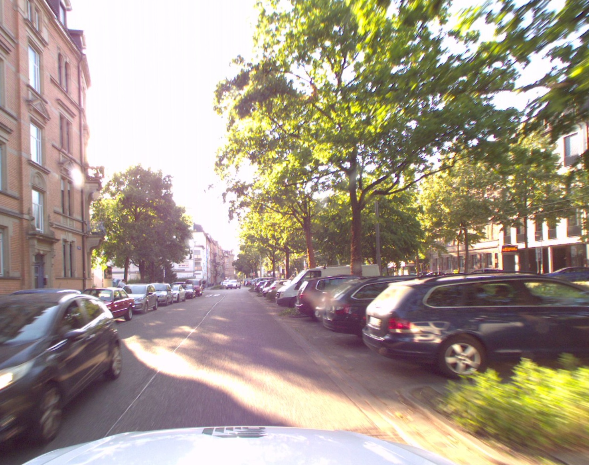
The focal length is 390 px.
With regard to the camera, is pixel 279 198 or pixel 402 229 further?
pixel 402 229

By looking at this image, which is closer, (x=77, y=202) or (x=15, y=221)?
(x=15, y=221)

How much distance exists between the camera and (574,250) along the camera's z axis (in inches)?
2009

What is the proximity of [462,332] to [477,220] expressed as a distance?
36486 millimetres

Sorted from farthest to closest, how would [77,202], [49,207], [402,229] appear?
[402,229] → [77,202] → [49,207]

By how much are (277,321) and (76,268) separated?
48.8ft

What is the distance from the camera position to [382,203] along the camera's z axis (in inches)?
1244

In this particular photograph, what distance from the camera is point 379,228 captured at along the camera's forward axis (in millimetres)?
31259

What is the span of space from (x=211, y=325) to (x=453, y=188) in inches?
1443

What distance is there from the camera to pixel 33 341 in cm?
358

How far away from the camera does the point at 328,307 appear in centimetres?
918

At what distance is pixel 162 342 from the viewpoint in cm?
914

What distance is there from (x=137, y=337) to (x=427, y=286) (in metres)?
7.67

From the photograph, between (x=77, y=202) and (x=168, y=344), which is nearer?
(x=168, y=344)

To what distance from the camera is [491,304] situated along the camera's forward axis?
20.1ft

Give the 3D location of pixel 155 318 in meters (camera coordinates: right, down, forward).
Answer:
(-6.11, 3.66, 15.84)

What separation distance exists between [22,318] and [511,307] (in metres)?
7.09

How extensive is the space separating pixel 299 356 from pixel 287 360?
18.1 inches

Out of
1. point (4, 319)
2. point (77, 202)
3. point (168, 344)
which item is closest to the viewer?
point (4, 319)

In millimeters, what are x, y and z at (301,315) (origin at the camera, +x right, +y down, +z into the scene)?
(199, 3257, 15218)

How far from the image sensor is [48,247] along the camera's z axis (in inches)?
710

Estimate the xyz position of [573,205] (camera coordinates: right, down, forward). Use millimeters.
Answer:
(23363, -1944, 38491)

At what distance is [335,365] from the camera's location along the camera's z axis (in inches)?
271
